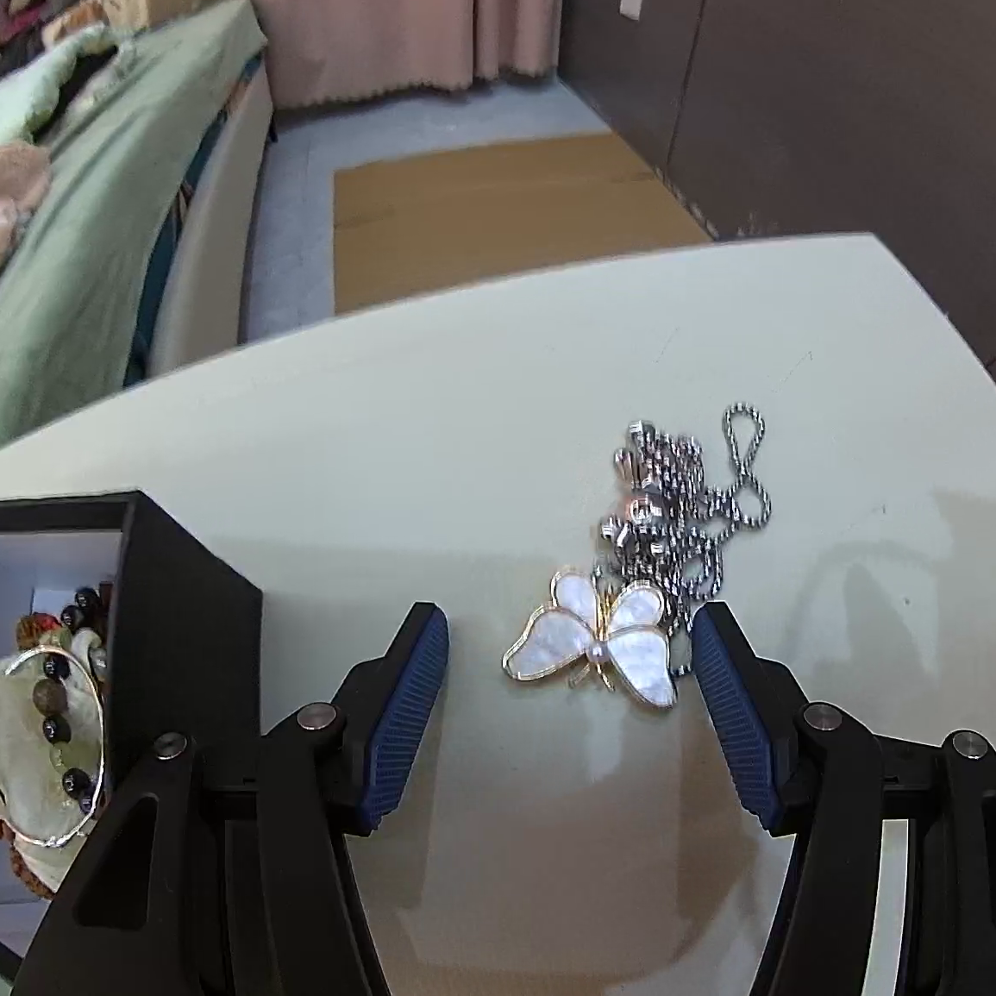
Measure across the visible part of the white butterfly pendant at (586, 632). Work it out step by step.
Physical span ≈ 3.4 cm
Edge pixels: (528, 621), (667, 648)
Span in the image = √((667 - 528)² + (648 - 621)²) = 142 px
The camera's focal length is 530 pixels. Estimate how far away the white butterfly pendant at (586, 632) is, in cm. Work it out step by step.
Distance from the camera = focal length × physical span / span in the image = 530 × 3.4 / 142 = 12.7 cm
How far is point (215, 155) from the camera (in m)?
0.56
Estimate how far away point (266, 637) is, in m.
0.12
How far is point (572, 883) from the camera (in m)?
0.10
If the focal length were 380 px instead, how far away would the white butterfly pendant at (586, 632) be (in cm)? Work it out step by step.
Distance from the camera = focal length × physical span / span in the image = 380 × 3.4 / 142 = 9.1 cm
